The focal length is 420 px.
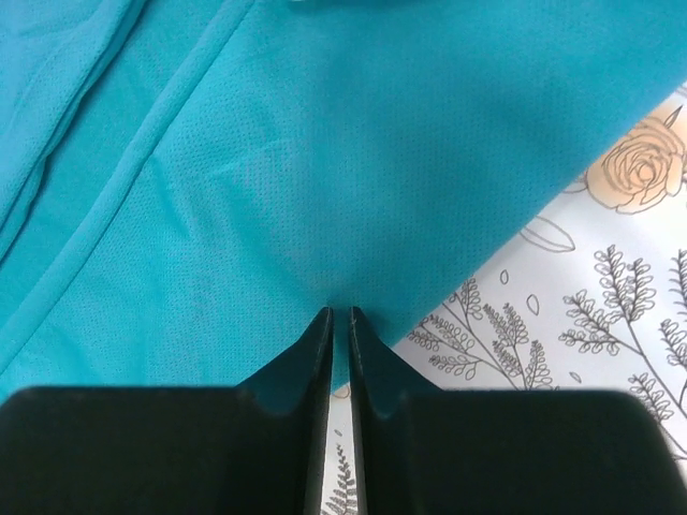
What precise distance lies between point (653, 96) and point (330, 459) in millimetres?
163

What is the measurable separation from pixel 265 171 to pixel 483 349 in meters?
0.096

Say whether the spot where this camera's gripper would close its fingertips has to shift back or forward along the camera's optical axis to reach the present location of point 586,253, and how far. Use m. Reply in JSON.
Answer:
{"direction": "back", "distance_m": 0.020}

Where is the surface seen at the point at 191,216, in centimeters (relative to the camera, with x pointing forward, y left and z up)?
(15.6, 5.6, 1.7)

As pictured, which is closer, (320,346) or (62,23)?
(320,346)

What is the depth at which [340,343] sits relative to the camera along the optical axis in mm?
154

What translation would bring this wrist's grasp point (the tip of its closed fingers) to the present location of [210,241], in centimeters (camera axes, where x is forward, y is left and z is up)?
(0.8, 4.8, 2.7)

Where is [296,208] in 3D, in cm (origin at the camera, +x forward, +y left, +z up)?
(14.4, 1.6, 1.8)

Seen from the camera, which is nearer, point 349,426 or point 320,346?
point 320,346

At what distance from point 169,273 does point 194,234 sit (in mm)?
21

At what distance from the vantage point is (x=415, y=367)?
0.299 feet

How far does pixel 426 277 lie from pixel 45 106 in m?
0.153

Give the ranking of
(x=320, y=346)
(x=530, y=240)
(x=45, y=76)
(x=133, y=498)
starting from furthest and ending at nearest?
(x=45, y=76), (x=530, y=240), (x=320, y=346), (x=133, y=498)

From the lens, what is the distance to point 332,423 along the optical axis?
166mm

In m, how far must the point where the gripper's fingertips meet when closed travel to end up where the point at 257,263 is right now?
0.036

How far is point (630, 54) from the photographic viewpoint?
109 mm

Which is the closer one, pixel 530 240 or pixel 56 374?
pixel 530 240

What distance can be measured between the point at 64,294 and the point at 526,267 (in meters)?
0.186

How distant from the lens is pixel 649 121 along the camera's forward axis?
11.7 centimetres

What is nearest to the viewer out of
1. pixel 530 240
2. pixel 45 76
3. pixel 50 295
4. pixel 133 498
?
pixel 133 498

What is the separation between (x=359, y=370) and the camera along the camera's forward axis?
0.306 feet

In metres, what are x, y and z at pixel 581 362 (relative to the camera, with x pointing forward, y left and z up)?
(0.138, -0.078, -0.033)

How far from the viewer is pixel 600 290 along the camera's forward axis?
0.131m

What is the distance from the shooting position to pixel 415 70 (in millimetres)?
127

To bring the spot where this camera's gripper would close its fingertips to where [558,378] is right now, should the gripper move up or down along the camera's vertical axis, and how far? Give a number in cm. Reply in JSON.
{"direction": "down", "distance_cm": 2.0}

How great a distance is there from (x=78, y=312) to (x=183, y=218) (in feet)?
0.233

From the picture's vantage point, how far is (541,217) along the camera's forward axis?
13.0cm
